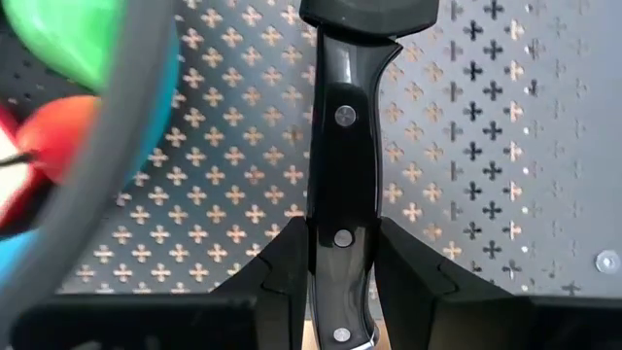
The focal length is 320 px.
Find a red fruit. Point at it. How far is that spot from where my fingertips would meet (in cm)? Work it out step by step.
Where the fingertips would meet: at (342, 229), depth ≈ 10.9 cm
Red fruit: at (52, 135), depth ≈ 10.3 cm
Ahead = object depth − fingertip depth = 10.3 − 10.9 = -0.6 cm
Right of the fingertips ≈ -9.6 cm
Down from the fingertips ≈ -3.2 cm
Distance = √(ahead² + right² + down²) = √((-0.6)² + (-9.6)² + (-3.2)²) = 10.1 cm
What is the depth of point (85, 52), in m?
0.10
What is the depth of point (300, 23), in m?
0.13
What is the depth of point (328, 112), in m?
0.09
